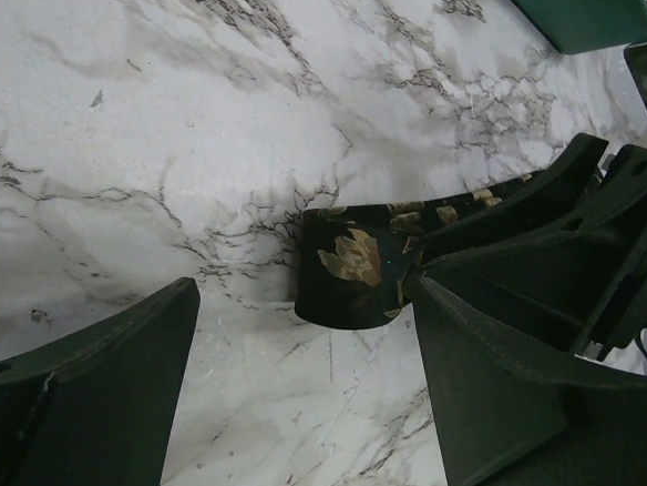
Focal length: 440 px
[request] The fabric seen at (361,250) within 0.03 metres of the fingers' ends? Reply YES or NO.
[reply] NO
